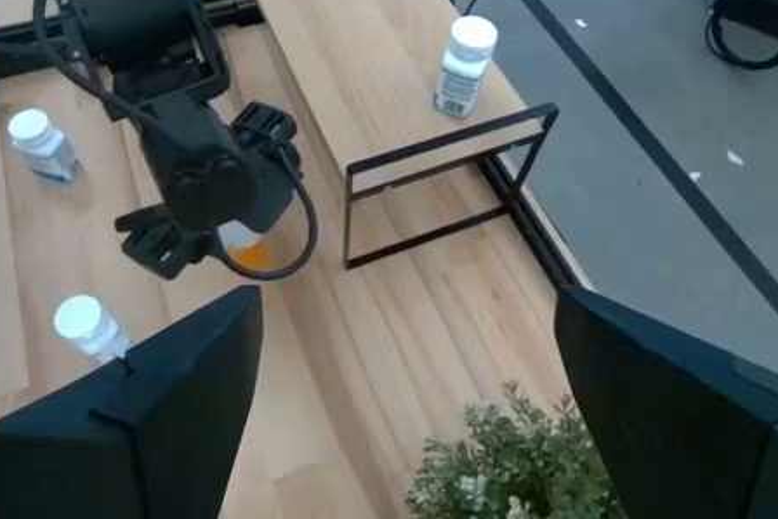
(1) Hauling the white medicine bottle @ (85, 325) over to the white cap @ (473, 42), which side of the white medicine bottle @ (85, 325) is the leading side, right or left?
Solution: Right.
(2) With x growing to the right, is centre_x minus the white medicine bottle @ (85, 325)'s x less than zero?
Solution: No.
